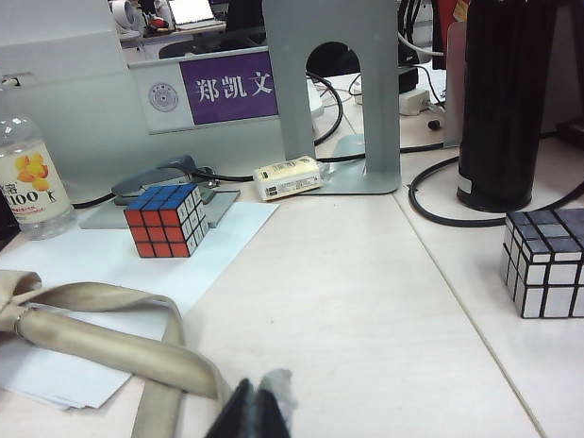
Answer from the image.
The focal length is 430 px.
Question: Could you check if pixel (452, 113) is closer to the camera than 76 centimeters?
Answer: yep

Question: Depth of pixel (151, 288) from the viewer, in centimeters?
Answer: 40.4 centimeters

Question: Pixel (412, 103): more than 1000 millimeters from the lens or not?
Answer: nope

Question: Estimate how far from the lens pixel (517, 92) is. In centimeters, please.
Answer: 38.9 centimeters

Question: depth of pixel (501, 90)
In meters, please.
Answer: 0.393 meters

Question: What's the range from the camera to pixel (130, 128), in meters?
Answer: 0.573 meters

